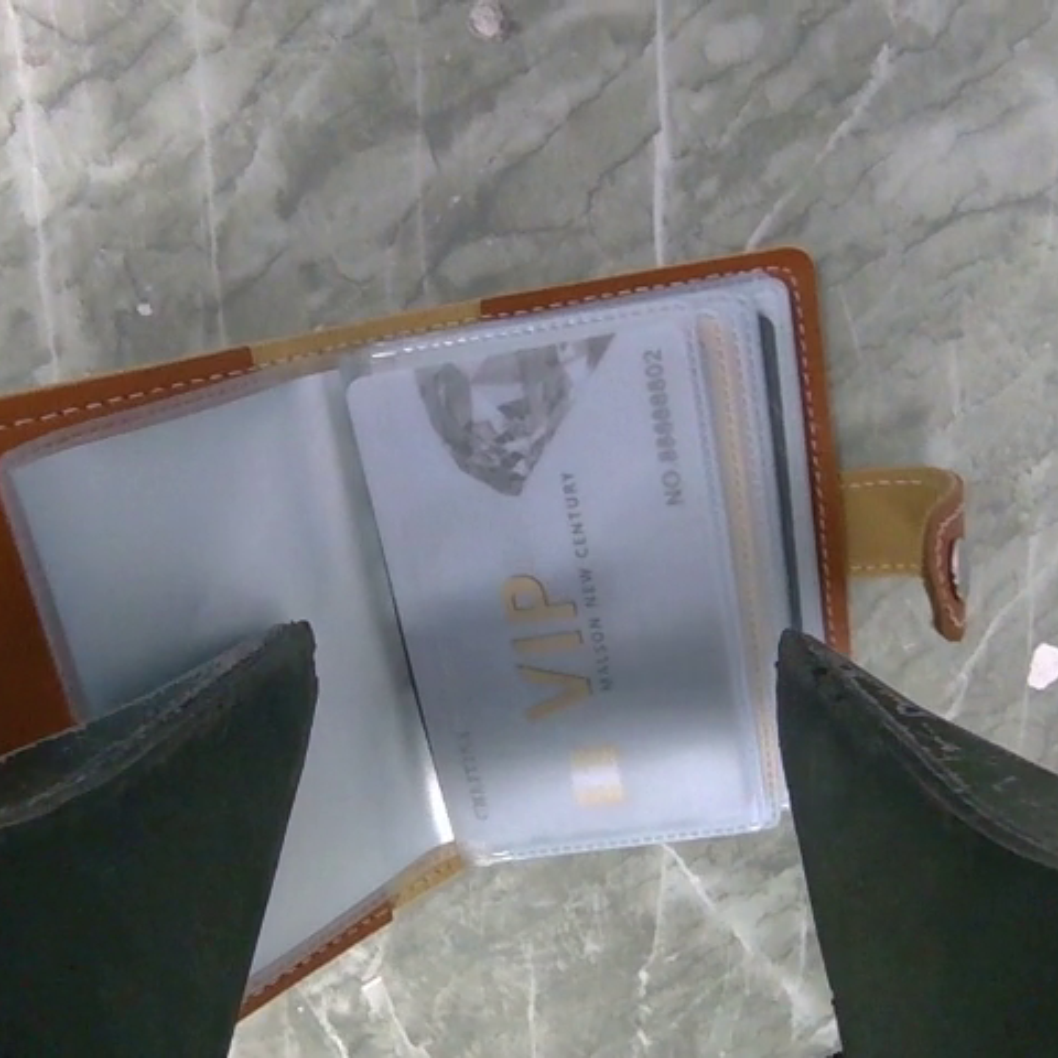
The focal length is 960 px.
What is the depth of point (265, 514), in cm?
13.9
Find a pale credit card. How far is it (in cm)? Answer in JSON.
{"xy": [534, 428], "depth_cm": 15.0}
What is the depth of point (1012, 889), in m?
0.067
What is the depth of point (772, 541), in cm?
16.1
